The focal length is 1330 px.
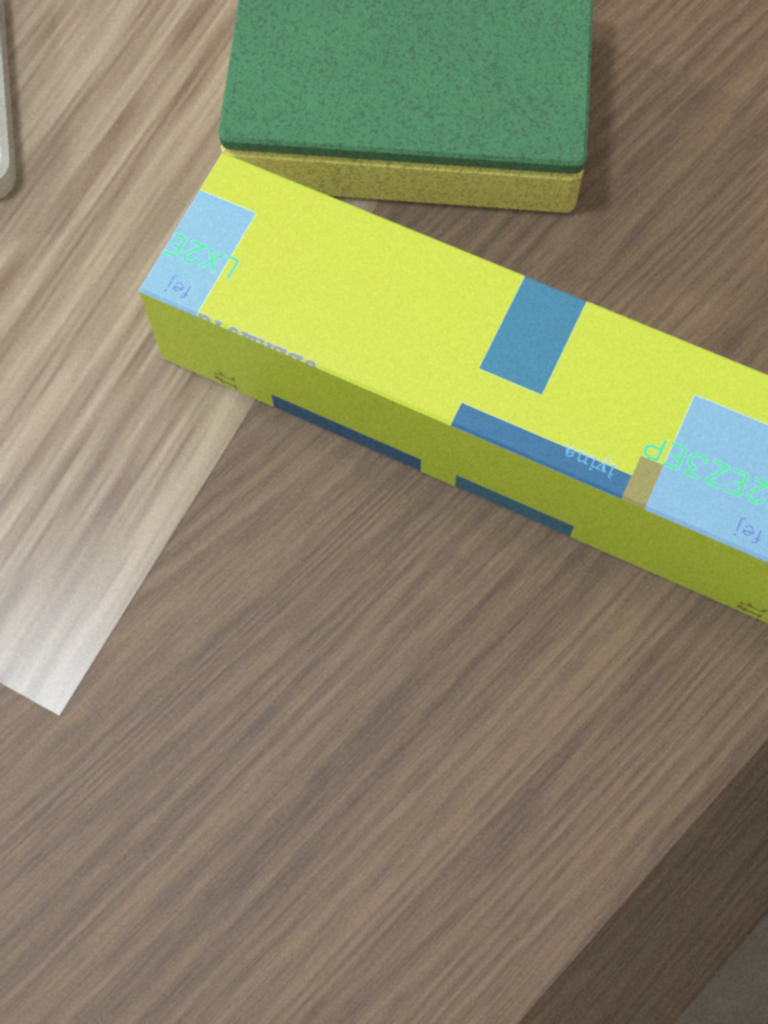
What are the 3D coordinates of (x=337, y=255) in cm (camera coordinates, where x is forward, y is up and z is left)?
(36.0, 6.9, 1.3)

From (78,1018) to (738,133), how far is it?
32.2cm

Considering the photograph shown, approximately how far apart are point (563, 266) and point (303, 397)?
0.09m

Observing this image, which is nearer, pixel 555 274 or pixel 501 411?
pixel 501 411

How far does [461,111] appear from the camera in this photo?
0.39 m

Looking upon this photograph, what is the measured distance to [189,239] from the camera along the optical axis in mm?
362

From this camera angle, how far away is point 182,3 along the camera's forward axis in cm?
44.0

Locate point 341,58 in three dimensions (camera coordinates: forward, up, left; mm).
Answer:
(399, 136, 13)

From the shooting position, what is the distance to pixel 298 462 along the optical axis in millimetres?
385

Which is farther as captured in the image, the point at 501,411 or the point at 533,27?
the point at 533,27

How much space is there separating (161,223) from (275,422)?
0.251ft

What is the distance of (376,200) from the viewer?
41.4 cm

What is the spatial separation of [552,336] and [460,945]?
0.16 m

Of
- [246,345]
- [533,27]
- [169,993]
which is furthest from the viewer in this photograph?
[533,27]

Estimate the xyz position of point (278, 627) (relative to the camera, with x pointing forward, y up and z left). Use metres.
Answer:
(0.368, -0.032, 0.029)

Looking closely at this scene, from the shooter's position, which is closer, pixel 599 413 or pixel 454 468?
pixel 599 413

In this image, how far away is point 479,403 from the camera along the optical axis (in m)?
0.34

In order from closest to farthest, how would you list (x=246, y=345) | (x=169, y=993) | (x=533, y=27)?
(x=169, y=993)
(x=246, y=345)
(x=533, y=27)

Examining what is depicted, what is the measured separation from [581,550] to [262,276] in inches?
4.58

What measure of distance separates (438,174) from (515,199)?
0.085 feet

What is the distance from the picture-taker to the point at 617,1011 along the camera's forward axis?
3.306 ft

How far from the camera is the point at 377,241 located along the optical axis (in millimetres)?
361

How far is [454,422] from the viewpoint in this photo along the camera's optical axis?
343 mm
